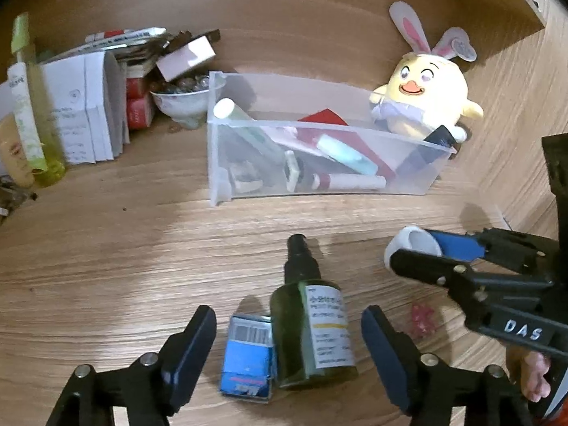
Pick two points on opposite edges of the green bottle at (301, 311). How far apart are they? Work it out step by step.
True size ≈ 3.7 cm
Opposite edges: (271, 317), (343, 303)
Size in the image = √((343 − 271)² + (317 − 303)²) = 73 px
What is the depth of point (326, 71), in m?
0.360
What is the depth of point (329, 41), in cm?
31.2
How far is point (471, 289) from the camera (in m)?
0.102
